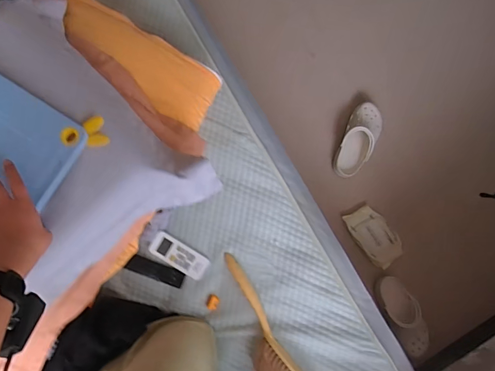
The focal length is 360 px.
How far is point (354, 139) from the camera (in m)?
1.115
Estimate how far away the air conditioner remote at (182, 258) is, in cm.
78.8
